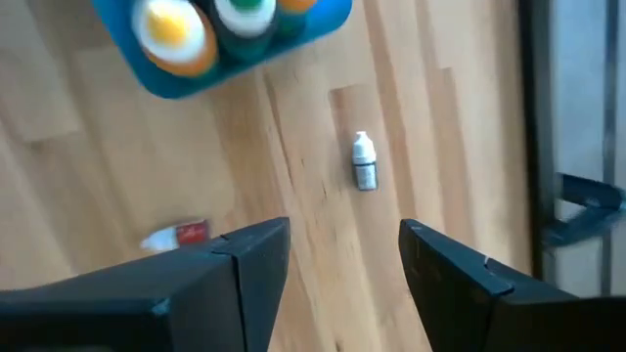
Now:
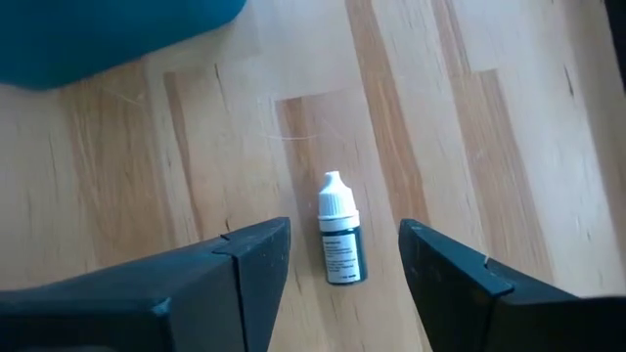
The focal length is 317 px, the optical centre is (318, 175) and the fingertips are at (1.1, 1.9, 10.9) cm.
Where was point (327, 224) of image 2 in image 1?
[358, 160]
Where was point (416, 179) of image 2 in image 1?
[403, 135]
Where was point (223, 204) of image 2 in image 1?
[300, 150]
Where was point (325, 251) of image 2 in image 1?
[356, 174]
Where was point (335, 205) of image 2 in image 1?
[362, 150]
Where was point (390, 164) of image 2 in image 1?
[390, 128]
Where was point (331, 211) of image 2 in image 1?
[359, 153]
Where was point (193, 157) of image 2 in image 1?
[283, 126]
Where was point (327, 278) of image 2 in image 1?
[357, 187]
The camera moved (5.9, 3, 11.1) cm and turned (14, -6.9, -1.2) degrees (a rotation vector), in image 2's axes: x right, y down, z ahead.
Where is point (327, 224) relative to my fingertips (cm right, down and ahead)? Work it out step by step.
Same point in image 1: (358, 160)
Lens distortion: small
Corrected for the turn = (358, 160) rotated by (-14, 6.9, 1.2) degrees = (398, 240)
Parallax in x = 398 - 327 = 71 px
Pixels from centre = 398 - 318 = 80 px
Depth = (focal length * move right - pixels from centre * move ahead) / parallax = (317 * 5.9 - 80 * 11.1) / 71 = (1870.3 - 888) / 71 = 982.3 / 71 = 13.8 cm
Right of the camera = (x - centre x) * depth / focal length = (327 - 318) * 13.8 / 317 = 0.4 cm
Down from the camera = (y - centre y) * depth / focal length = (224 - 175) * 13.8 / 317 = 2.1 cm
Offset = (right, down, depth) - fingertips = (0.4, 2.1, 13.8) - (1.1, 1.9, 10.9) = (-0.7, 0.2, 2.9) cm
If I closed now, would that point be between the fingertips? no
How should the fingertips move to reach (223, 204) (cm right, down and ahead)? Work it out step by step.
Same point in image 1: (300, 150)
Lens distortion: small
Corrected for the turn = (300, 150) rotated by (-14, 6.9, 1.2) degrees = (338, 228)
Parallax in x = 338 - 223 = 115 px
Pixels from centre = 338 - 318 = 20 px
Depth = (focal length * move right - pixels from centre * move ahead) / parallax = (317 * 5.9 - 20 * 11.1) / 115 = (1870.3 - 222) / 115 = 1648.3 / 115 = 14.3 cm
Right of the camera = (x - centre x) * depth / focal length = (223 - 318) * 14.3 / 317 = -4.3 cm
Down from the camera = (y - centre y) * depth / focal length = (204 - 175) * 14.3 / 317 = 1.3 cm
Offset = (right, down, depth) - fingertips = (-4.3, 1.3, 14.3) - (1.1, 1.9, 10.9) = (-5.4, -0.6, 3.4) cm
If I closed now, would that point be between the fingertips? no
